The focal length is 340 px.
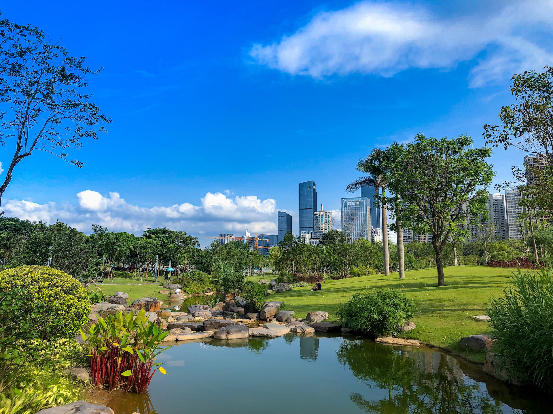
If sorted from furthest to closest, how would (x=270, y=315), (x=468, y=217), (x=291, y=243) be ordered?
(x=291, y=243)
(x=468, y=217)
(x=270, y=315)

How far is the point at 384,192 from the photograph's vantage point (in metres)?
22.6

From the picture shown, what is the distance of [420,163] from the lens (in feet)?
61.8

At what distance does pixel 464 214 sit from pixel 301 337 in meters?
12.5

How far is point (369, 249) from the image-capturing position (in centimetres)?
4419

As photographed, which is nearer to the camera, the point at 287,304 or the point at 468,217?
the point at 287,304

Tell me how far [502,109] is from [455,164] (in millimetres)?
6827

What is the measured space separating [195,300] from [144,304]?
6.36 meters

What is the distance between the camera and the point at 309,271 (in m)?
41.0

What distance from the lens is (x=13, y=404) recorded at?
4.44 m

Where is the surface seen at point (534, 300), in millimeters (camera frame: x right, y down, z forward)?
(4711, 1710, 6164)

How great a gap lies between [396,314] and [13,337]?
9707mm

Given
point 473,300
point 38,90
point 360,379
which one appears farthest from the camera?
point 473,300

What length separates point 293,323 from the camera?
14.0 m

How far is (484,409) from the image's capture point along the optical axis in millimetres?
5875

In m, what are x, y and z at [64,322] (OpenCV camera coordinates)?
(-3.79, 2.07, 6.02)

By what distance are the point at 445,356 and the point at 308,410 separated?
15.7 feet

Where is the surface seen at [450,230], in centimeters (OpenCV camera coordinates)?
(911, 123, 1764)

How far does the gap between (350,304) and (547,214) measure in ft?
51.3

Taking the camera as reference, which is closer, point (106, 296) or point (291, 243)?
point (106, 296)

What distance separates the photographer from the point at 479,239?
46.2 meters

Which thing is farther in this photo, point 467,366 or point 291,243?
point 291,243

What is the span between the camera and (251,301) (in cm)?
1964
